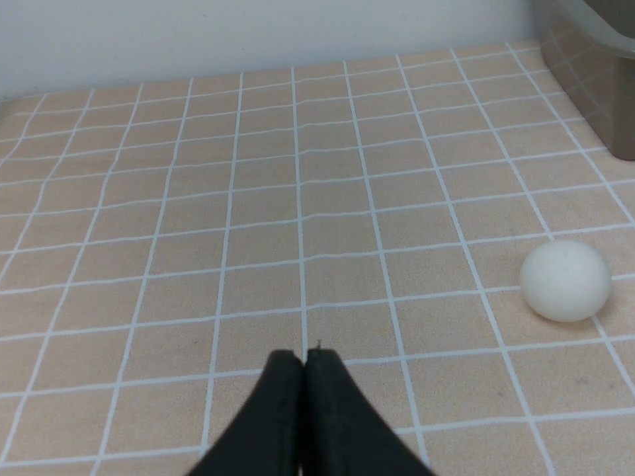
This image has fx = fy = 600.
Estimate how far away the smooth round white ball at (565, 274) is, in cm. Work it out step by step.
True size ~ 3.8 cm
Opposite edges: (565, 239), (565, 321)
Size in pixels = 321 - 239 = 82 px
Distance = focal length * true size / size in pixels = 600 * 3.8 / 82 = 27.8 cm
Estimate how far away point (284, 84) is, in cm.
52.0
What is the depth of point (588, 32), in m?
0.331
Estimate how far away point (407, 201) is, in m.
0.378
